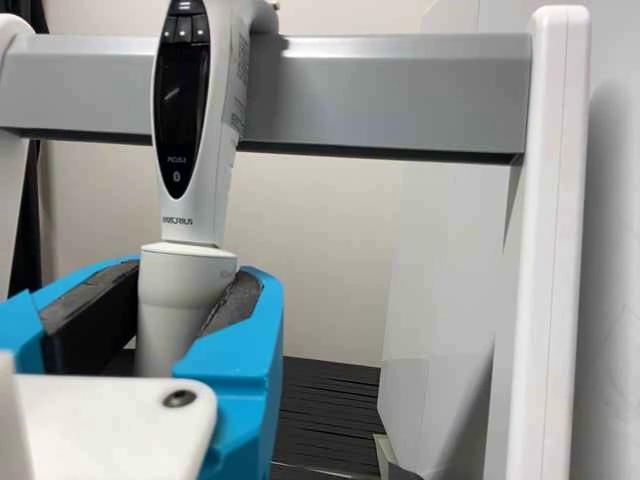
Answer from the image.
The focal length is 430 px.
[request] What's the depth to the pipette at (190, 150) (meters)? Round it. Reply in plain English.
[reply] The camera is separated from the pipette at (190, 150) by 0.12 meters.
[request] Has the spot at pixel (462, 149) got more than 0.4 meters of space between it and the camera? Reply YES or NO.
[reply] NO
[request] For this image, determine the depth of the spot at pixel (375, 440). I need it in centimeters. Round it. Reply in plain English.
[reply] The distance from the camera to the spot at pixel (375, 440) is 52 centimeters.
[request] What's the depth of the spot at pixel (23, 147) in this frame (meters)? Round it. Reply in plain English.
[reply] In this image, the depth of the spot at pixel (23, 147) is roughly 0.24 meters.
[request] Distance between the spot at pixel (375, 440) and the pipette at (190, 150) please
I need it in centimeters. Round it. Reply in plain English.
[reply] Straight-line distance, the spot at pixel (375, 440) to the pipette at (190, 150): 49 centimeters.
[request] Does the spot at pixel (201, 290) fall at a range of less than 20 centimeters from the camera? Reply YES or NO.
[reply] YES
